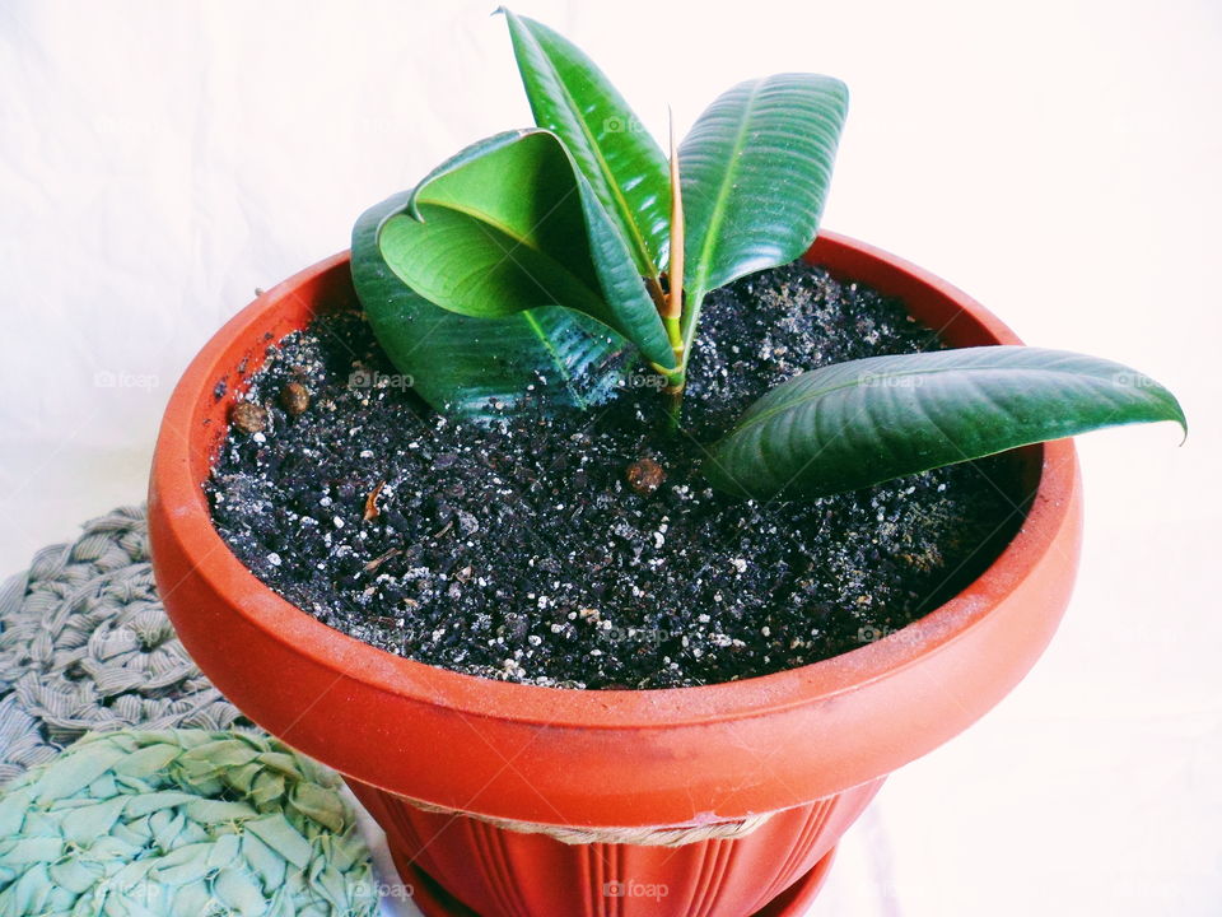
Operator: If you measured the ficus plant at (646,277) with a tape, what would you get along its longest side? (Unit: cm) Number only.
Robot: 24.2
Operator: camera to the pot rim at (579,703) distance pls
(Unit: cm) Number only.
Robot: 42.8
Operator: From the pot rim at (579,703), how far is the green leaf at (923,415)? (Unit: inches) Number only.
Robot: 4.6
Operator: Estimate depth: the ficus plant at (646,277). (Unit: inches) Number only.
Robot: 21.1
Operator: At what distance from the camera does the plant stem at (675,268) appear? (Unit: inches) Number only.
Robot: 19.7
